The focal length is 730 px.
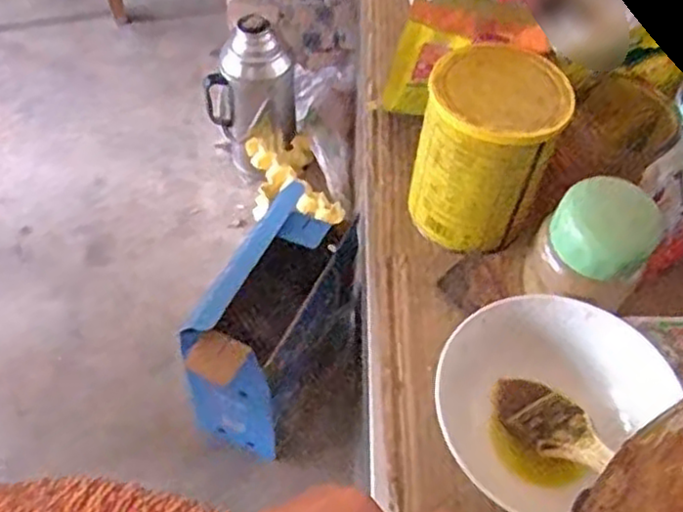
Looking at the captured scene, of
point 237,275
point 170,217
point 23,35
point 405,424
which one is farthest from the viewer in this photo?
point 23,35

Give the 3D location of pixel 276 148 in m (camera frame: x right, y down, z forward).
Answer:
(-0.138, -0.228, 1.536)

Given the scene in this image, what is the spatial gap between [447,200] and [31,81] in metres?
1.46

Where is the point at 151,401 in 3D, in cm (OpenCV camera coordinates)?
(-34.7, 26.6, 133.4)

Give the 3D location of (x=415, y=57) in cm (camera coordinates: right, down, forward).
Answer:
(5.6, -15.1, 55.3)

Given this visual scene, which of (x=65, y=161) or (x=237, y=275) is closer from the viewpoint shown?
(x=237, y=275)

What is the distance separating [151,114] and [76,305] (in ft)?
1.76

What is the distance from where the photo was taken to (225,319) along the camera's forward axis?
102.2 cm

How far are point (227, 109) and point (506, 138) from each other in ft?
3.58

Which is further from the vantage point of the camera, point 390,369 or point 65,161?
point 65,161

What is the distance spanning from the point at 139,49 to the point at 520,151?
1572 millimetres

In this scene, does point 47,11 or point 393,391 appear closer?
point 393,391

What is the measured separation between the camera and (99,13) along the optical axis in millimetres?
1888

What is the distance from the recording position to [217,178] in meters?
1.59

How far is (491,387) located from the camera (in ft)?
1.62

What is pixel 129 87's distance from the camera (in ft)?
5.76

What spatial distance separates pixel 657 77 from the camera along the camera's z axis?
1.882 feet

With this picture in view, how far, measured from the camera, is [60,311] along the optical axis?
4.523ft

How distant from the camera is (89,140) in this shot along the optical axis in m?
1.63

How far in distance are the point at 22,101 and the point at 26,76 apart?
0.09 meters

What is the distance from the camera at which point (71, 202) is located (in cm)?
150.2

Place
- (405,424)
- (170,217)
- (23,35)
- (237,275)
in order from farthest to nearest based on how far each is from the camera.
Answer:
1. (23,35)
2. (170,217)
3. (237,275)
4. (405,424)

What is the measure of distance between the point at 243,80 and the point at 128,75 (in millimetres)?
491
